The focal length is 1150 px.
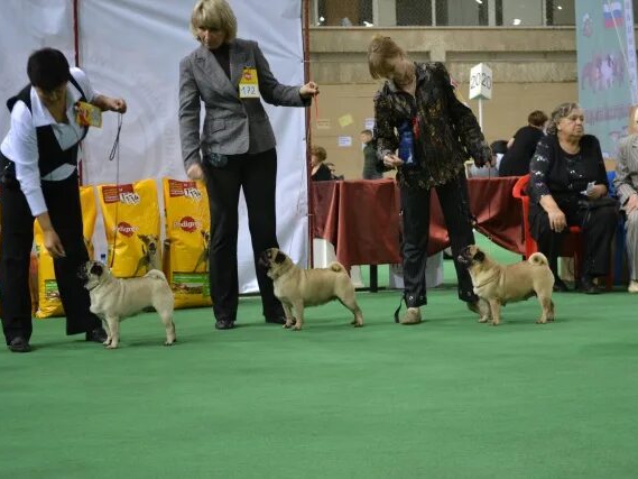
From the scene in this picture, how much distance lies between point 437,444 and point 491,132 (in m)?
16.8

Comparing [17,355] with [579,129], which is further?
[579,129]

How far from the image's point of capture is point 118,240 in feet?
20.6

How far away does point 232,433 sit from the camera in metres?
2.77

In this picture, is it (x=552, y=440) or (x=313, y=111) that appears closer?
(x=552, y=440)

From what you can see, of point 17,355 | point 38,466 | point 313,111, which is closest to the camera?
point 38,466

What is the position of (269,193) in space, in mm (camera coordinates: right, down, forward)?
(-230, -214, 5328)

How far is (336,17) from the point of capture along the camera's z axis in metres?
19.0

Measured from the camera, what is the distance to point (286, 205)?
685 centimetres

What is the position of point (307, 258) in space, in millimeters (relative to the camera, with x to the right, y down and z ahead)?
(-67, 114, 6871)

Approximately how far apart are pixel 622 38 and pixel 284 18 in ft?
9.12

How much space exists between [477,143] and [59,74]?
1847mm

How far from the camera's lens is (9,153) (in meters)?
4.41

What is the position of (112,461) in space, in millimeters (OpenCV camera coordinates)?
(-451, 485, 2504)

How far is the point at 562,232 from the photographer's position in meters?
6.65

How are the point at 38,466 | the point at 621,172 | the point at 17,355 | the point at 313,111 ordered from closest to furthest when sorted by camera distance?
1. the point at 38,466
2. the point at 17,355
3. the point at 621,172
4. the point at 313,111

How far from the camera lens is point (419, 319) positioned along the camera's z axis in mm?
5219

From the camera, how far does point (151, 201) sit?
641 centimetres

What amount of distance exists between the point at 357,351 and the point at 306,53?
2910mm

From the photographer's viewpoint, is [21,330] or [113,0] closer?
[21,330]

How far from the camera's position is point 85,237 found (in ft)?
20.6

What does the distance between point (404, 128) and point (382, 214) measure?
1.89 metres

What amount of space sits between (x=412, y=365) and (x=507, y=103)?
15.7 metres
